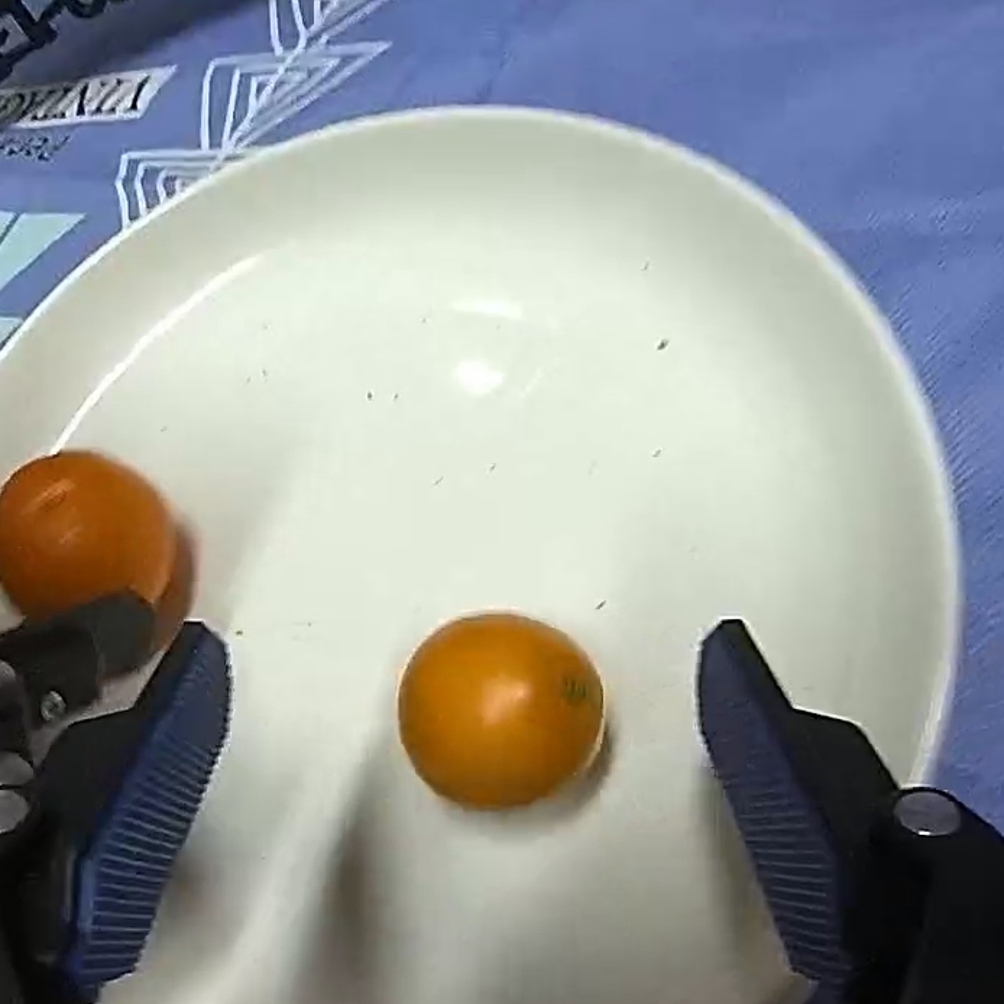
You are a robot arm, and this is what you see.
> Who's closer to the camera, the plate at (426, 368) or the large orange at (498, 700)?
The large orange is nearer.
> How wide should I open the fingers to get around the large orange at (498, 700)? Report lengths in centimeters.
3.5 centimeters wide.
